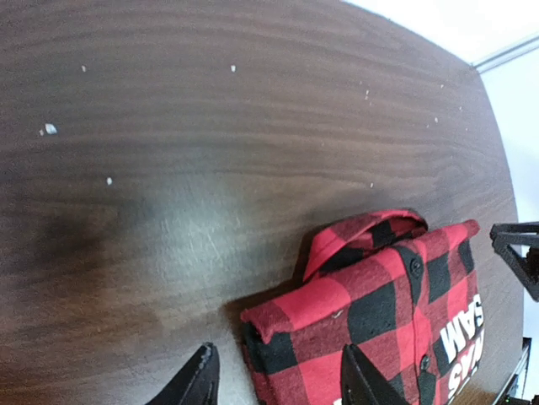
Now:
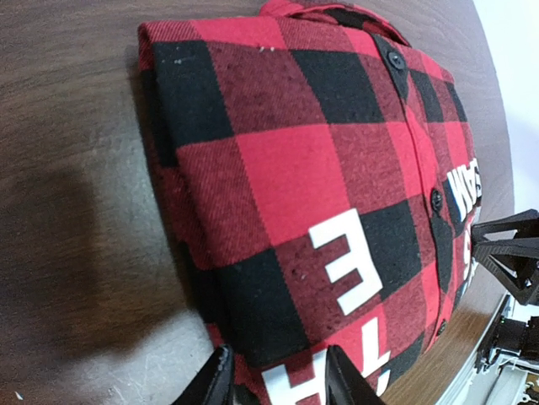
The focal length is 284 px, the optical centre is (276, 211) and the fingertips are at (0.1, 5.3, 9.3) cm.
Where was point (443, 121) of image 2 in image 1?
[448, 290]
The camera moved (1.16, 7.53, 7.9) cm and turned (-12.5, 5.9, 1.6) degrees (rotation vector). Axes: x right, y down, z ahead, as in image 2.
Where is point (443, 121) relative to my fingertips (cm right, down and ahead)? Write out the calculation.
Match in image 1: (448, 290)
Lens distortion: too large to triangulate
Depth by eye ≈ 17.2 cm
Right of the camera ≈ 11.9 cm
Down from the camera ≈ -6.4 cm
From the fingertips = (right, down, depth) − fingertips = (11.9, -6.4, 17.2) − (0.1, 5.3, 9.3) = (11.8, -11.7, 7.9) cm
Would closing now pinch that exact spot? no
